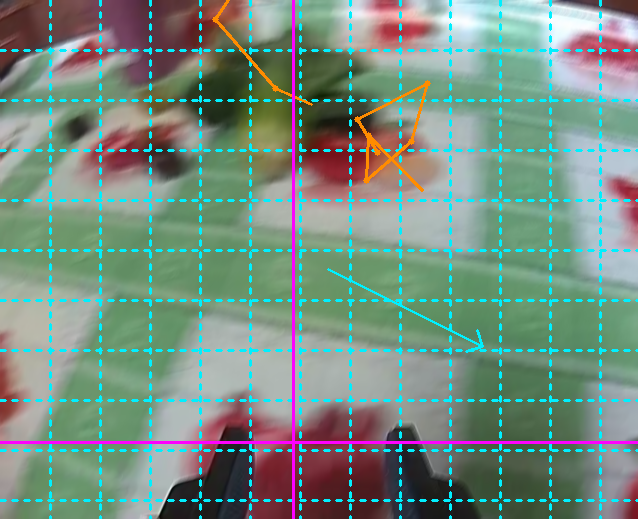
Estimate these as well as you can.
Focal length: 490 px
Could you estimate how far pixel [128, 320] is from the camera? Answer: approx. 24.4 cm
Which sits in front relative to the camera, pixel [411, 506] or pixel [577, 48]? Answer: pixel [411, 506]
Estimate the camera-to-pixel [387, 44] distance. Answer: approx. 41.6 cm
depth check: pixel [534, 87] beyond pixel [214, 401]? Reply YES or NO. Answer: YES
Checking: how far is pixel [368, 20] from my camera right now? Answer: approx. 41.9 cm
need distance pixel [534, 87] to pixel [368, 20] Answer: approx. 16.5 cm
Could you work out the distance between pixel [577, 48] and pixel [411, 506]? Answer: approx. 42.9 cm
